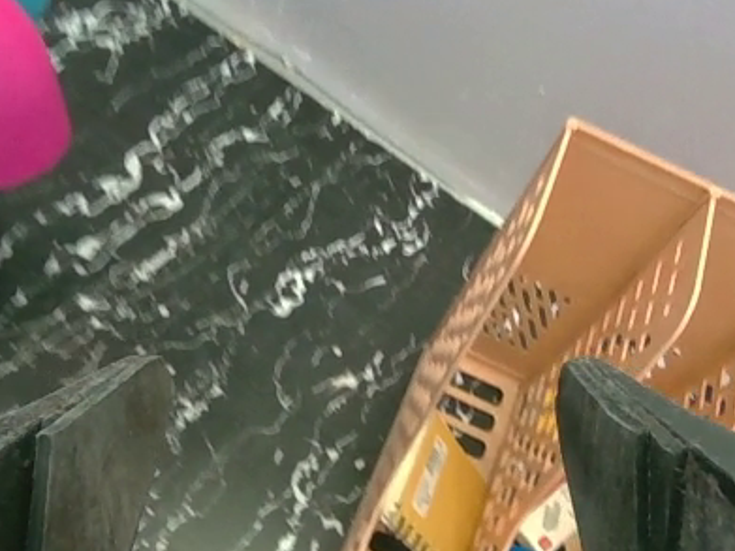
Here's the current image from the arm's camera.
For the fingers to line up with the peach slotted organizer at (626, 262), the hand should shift 14.7 centimeters right.
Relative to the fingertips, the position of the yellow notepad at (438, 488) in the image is lower.
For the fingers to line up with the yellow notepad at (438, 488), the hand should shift 3.8 centimeters right.
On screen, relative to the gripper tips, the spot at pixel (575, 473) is lower.
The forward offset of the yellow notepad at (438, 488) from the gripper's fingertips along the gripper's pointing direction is 12.4 centimeters.
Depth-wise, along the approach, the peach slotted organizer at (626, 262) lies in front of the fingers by 20.2 centimeters.
